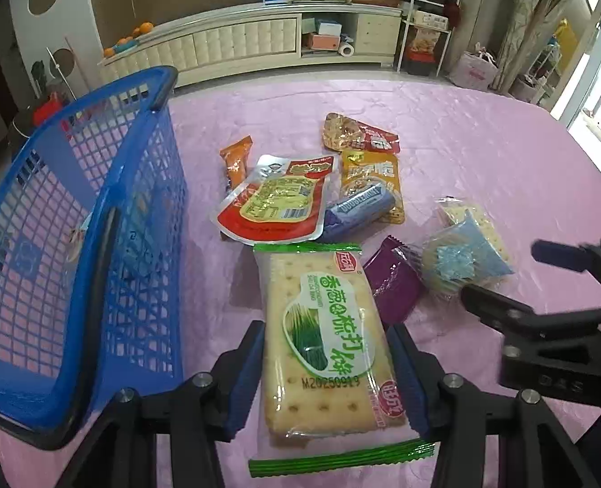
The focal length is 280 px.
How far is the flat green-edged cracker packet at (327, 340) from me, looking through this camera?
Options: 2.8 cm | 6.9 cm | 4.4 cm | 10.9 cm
10.9 cm
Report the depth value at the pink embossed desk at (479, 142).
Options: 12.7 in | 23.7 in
12.7 in
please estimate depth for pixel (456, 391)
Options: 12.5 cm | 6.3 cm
6.3 cm
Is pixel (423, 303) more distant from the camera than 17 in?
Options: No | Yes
No
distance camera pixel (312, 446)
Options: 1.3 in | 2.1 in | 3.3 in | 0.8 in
3.3 in
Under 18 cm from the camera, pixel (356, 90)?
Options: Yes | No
No
